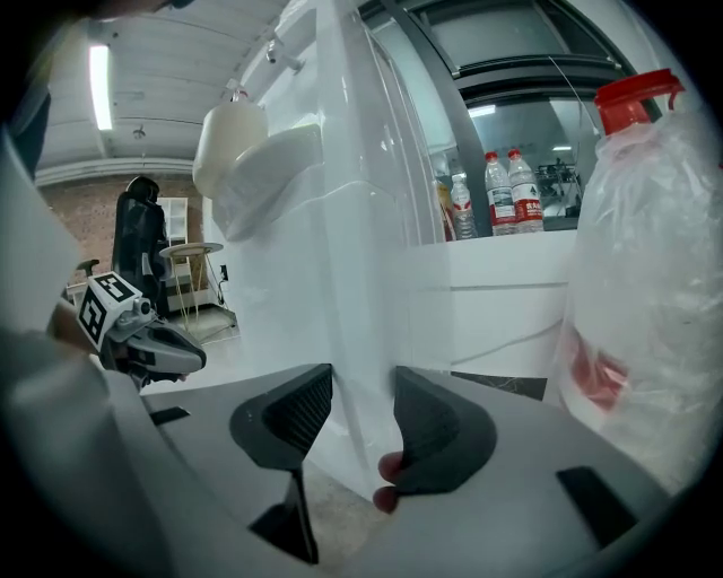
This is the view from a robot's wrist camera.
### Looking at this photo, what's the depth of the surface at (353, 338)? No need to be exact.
11 cm

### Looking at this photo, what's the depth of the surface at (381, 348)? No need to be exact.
10 cm

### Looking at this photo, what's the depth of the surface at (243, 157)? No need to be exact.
10 cm

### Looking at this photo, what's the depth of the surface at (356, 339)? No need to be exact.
11 cm

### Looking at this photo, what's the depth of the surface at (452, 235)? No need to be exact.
35 cm

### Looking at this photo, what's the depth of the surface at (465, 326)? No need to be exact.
30 cm

